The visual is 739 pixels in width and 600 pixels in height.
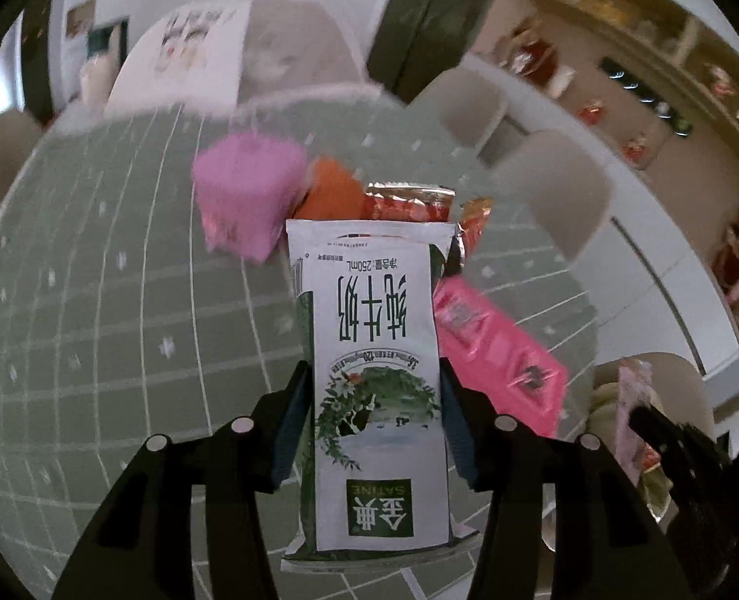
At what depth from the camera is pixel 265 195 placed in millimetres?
195

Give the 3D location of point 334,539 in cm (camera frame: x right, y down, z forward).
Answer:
(-1.2, 8.3, 7.8)

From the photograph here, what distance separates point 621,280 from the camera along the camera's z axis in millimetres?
778

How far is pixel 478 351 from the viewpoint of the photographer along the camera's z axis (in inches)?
9.03

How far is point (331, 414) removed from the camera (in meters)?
0.101

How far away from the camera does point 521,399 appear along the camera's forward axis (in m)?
0.216

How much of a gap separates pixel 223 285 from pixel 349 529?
0.219 meters

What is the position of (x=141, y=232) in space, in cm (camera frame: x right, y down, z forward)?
(-23.9, -7.0, 24.1)

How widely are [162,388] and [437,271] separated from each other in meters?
0.207

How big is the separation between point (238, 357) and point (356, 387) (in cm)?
14.3

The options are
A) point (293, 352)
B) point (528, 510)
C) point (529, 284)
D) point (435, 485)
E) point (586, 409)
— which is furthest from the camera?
point (529, 284)

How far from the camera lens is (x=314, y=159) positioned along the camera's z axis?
1.242ft

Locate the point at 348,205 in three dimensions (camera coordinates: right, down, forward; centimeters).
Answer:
(-2.1, -9.3, 28.6)

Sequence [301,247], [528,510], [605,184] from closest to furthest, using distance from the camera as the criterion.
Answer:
[528,510] → [301,247] → [605,184]

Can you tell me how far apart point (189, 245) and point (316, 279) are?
0.666 feet

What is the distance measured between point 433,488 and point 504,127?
4.322 feet

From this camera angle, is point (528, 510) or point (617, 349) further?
point (617, 349)

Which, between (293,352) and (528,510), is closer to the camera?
(528,510)

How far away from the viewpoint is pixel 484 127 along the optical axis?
88.3 cm

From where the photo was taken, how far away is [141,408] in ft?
0.538

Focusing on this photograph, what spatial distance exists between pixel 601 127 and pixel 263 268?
140.8cm

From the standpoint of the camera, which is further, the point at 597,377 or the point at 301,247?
the point at 597,377

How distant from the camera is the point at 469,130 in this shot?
3.043ft
